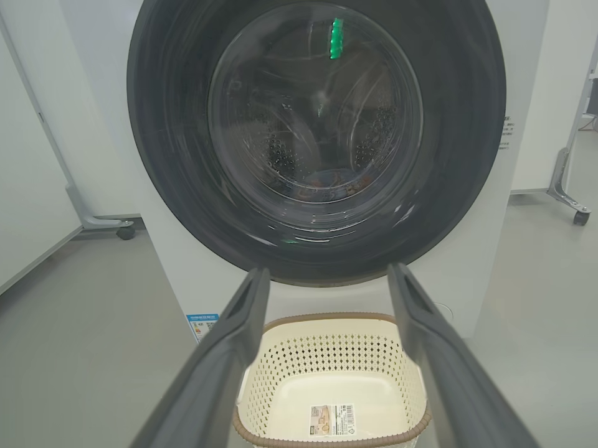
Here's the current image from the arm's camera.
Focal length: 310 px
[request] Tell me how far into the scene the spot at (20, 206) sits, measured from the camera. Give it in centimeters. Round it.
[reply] About 101 centimeters
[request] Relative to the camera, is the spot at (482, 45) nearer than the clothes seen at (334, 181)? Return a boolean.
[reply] True
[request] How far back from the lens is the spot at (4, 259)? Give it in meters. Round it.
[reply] About 0.94 meters
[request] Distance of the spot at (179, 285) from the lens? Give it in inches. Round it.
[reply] About 24 inches
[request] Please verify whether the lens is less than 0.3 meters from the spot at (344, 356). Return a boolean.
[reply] False
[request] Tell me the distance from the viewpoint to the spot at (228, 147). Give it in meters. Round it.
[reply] About 0.49 meters
